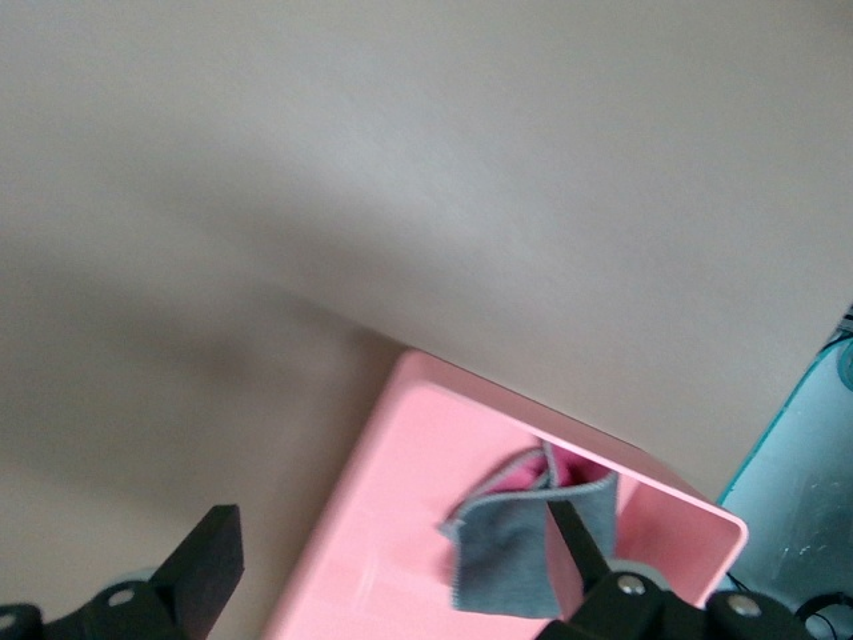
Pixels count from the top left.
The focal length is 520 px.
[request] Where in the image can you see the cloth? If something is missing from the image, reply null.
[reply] 527,547
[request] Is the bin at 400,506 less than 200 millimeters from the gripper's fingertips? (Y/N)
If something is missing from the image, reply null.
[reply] N
